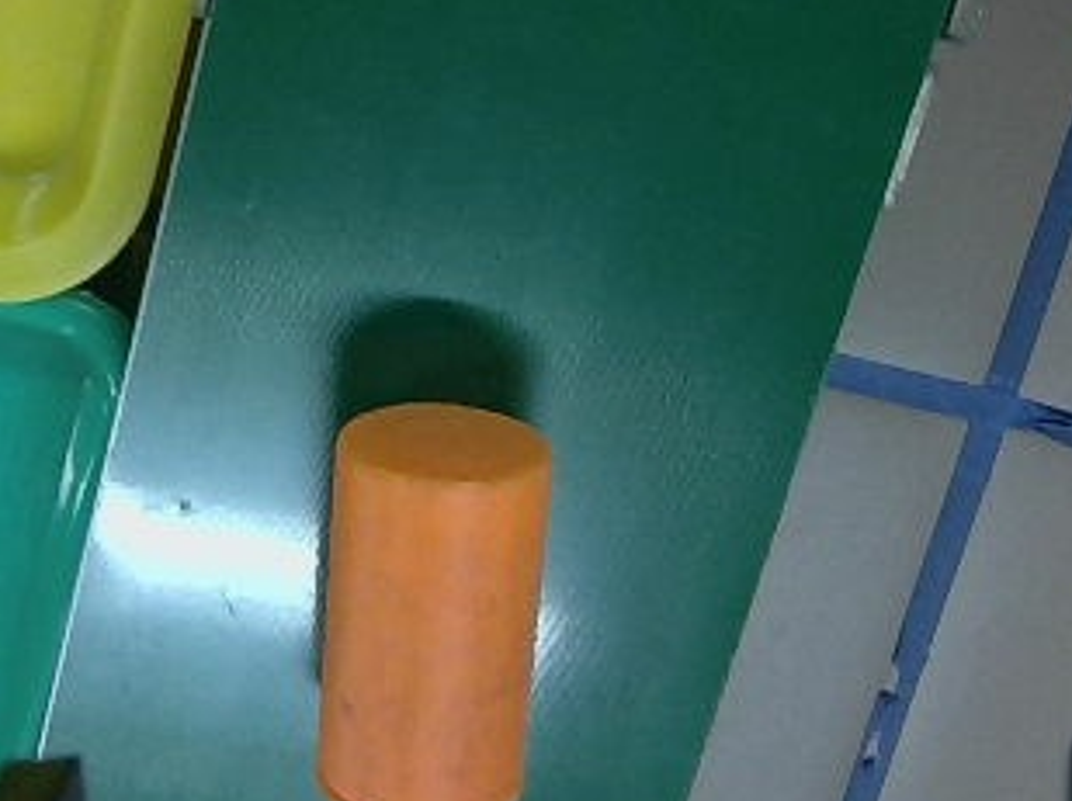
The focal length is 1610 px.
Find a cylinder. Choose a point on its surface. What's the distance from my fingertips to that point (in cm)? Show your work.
Where the fingertips would meet: pixel (566, 786), depth ≈ 16.0 cm
Cylinder: pixel (435, 549), depth ≈ 33.2 cm
Forward = object depth - fingertip depth = 33.2 - 16.0 = 17.2 cm
Right of the fingertips ≈ -1.4 cm
Down from the fingertips ≈ 1.3 cm
Distance = sqrt(forward^2 + right^2 + down^2) = sqrt(17.2^2 + (-1.4)^2 + 1.3^2) = 17.3 cm
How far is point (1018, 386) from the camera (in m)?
0.438
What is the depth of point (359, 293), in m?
0.352
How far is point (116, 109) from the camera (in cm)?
38.0
